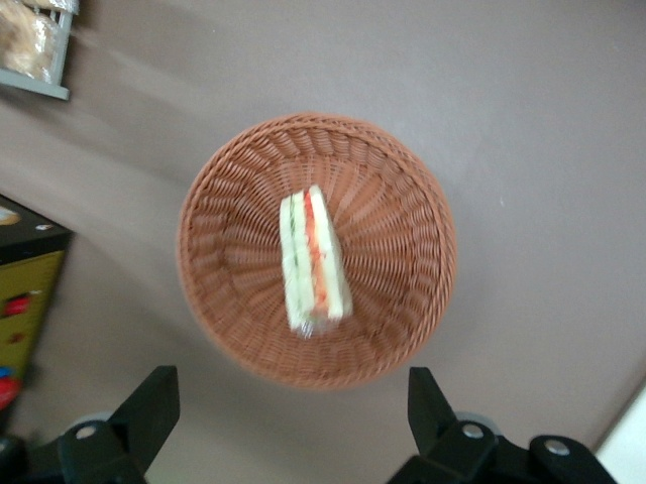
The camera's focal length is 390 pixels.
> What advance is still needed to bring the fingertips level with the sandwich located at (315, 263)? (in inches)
8.0 inches
